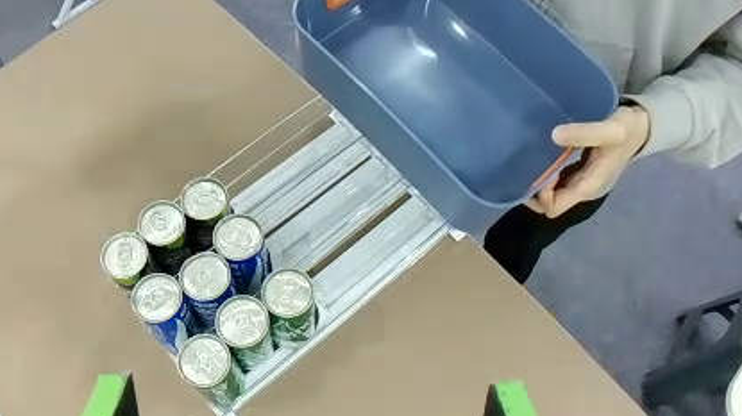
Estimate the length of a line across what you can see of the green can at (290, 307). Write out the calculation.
Physical span ~ 4.3 cm
Opposite edges: (270, 314), (313, 301)
Apparent span = sqrt((313 - 270)**2 + (314 - 301)**2) = 45 px
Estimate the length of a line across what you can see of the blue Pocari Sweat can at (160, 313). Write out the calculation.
Physical span ~ 5.0 cm
Opposite edges: (147, 327), (183, 291)
Apparent span = sqrt((183 - 147)**2 + (327 - 291)**2) = 51 px
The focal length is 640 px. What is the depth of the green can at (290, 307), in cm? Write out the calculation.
Distance = focal length * physical span / apparent span = 640 * 4.3 / 45 = 61.2 cm
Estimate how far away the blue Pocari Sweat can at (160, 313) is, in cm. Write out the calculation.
Distance = focal length * physical span / apparent span = 640 * 5.0 / 51 = 62.7 cm
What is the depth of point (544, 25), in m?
0.570
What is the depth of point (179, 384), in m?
0.725
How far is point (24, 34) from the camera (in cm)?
210.6
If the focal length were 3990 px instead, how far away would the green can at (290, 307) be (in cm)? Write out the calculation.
Distance = focal length * physical span / apparent span = 3990 * 4.3 / 45 = 381.3 cm
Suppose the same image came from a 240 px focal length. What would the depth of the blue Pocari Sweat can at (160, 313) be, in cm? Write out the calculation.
Distance = focal length * physical span / apparent span = 240 * 5.0 / 51 = 23.5 cm
